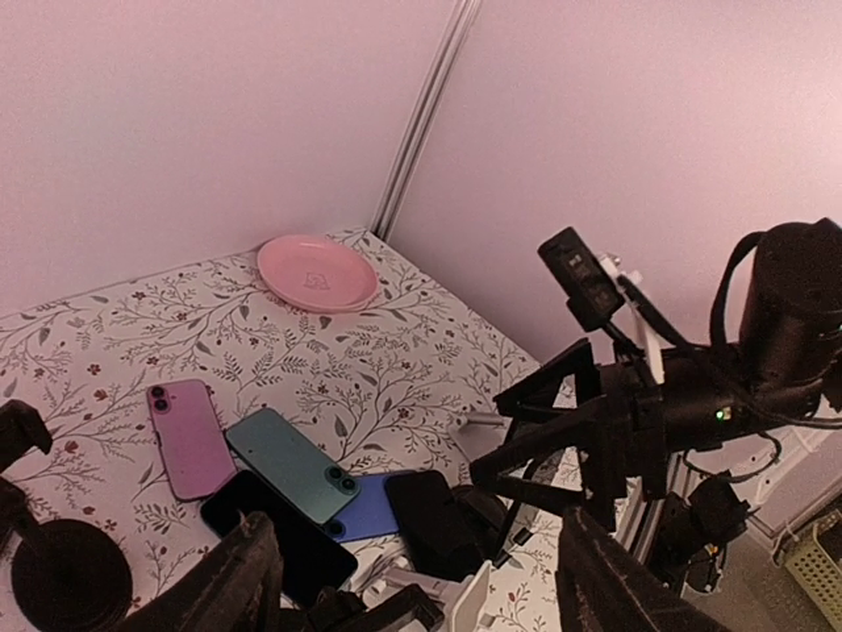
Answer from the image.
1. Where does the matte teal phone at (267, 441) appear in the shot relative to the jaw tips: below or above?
Above
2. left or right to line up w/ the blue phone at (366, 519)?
Left
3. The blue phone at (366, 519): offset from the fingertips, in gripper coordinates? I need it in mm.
52 mm to the left / 281 mm down / 223 mm forward
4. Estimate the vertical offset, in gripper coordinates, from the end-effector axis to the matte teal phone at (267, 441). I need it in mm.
228 mm down
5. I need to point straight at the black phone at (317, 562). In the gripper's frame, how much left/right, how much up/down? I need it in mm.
90 mm to the left / 270 mm down
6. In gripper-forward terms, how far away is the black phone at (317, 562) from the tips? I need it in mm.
About 159 mm
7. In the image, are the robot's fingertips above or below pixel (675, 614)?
Above
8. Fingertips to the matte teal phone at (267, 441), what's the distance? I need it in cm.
About 39.2 cm
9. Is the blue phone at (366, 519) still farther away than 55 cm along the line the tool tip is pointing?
No
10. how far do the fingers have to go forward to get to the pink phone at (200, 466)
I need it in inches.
About 8.7 in
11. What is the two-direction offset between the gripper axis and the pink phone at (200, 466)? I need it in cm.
21.4 cm to the left / 21.9 cm down
